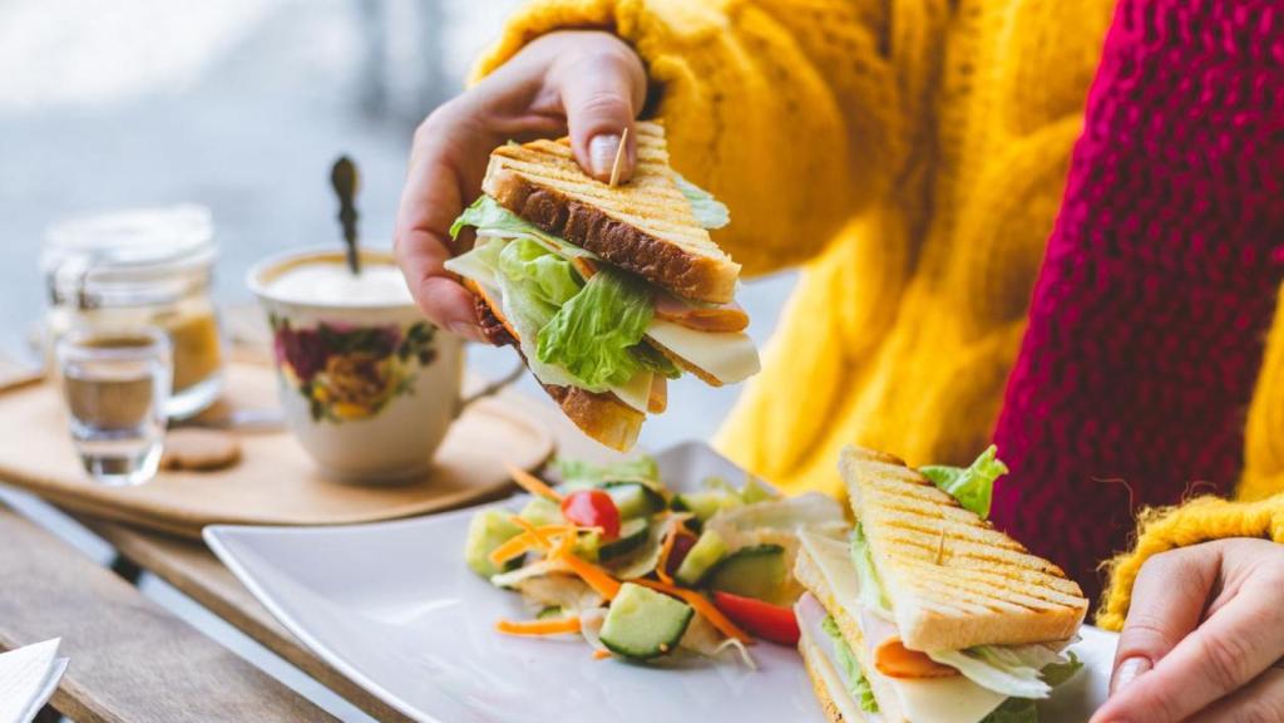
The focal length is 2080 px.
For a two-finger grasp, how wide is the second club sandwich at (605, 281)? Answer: 11 centimetres.
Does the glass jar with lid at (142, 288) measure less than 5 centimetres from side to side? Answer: No.
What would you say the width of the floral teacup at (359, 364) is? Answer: 7 centimetres.
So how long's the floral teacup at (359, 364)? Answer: 11 centimetres.
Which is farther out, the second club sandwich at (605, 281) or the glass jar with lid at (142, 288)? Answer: The glass jar with lid.
